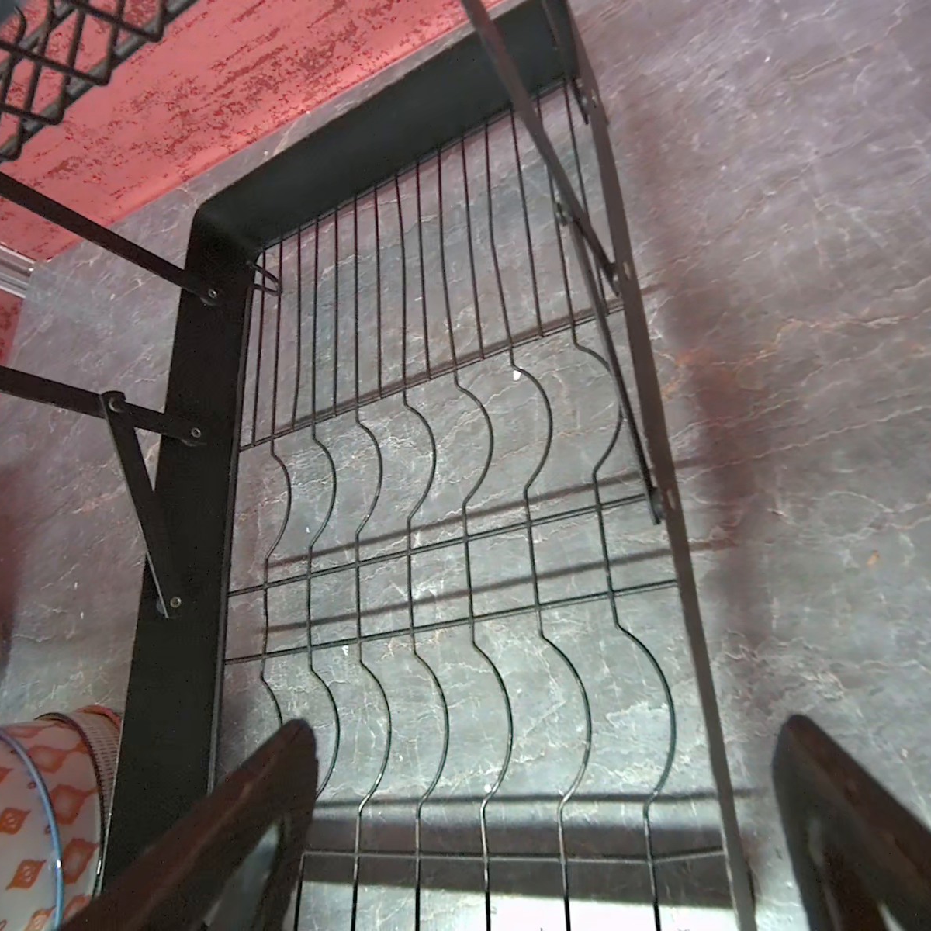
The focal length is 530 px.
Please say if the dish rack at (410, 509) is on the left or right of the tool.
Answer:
left
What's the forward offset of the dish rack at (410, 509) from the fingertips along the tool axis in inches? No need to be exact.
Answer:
7
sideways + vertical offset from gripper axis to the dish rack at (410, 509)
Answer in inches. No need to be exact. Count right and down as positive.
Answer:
-3, 3
